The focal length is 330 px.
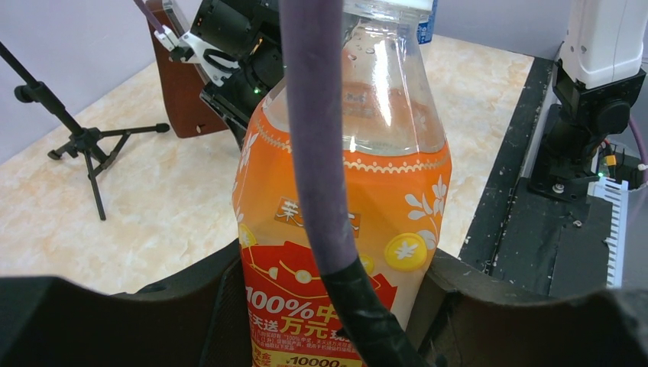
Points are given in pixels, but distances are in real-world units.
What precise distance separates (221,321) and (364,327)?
0.036 m

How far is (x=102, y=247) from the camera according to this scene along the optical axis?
43.9cm

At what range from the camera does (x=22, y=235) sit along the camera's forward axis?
0.457 m

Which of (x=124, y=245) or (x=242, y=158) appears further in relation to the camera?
(x=124, y=245)

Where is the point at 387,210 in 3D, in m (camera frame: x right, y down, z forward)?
(0.015, 0.007, 0.084)

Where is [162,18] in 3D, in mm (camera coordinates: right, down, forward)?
(-218, -215, 428)

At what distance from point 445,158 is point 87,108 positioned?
740 mm

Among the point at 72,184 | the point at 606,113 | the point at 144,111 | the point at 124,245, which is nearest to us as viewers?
the point at 606,113

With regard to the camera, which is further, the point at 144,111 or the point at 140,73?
the point at 140,73

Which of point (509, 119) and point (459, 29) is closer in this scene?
point (509, 119)

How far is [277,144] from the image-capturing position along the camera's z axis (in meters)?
0.090

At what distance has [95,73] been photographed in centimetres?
62.4

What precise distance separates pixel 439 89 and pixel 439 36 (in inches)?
7.28

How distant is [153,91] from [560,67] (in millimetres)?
677

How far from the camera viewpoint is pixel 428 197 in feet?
0.288

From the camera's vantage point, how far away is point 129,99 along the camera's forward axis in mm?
634

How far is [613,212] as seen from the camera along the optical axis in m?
0.421

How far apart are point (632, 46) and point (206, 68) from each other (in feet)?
1.488

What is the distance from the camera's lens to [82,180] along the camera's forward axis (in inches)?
20.22

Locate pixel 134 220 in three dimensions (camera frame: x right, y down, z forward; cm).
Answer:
(-27.5, 5.2, 46.2)

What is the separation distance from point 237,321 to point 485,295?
0.067 m

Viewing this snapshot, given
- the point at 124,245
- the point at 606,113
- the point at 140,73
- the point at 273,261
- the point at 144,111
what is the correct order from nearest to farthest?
1. the point at 273,261
2. the point at 606,113
3. the point at 124,245
4. the point at 144,111
5. the point at 140,73

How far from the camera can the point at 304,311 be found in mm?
98
